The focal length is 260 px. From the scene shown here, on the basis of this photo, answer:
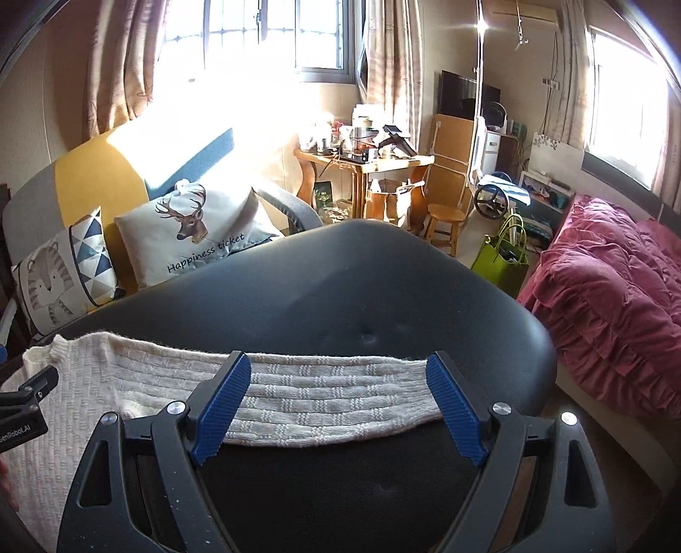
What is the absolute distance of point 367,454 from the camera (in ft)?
0.728

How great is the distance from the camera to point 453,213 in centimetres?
139.1

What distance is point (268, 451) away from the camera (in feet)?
0.726

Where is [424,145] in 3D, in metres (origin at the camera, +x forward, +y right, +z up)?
(1.798, 0.707, 1.104)

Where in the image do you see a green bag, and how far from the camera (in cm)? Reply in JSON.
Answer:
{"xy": [502, 264], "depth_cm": 101.0}

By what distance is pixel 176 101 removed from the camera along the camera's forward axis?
68.6 centimetres

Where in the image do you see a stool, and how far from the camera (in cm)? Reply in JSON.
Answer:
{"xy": [445, 217], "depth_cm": 136.6}

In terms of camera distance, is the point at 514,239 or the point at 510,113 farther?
the point at 510,113

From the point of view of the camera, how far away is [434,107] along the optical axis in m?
1.651

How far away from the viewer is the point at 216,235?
769 mm

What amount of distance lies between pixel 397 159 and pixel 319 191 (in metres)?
0.482

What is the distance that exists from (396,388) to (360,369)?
0.159 feet

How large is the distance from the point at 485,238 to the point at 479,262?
0.142 m

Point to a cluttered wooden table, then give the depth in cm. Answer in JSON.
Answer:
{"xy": [367, 168], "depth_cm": 95.4}

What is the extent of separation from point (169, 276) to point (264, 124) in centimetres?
87.3

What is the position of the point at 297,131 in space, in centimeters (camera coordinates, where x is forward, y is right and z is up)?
(119.4, -19.8, 79.6)

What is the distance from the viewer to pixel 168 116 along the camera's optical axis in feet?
2.225

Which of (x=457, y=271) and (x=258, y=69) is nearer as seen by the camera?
(x=457, y=271)

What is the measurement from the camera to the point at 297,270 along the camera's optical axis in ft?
1.511

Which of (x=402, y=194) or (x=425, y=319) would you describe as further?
(x=402, y=194)

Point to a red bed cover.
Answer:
(616, 289)
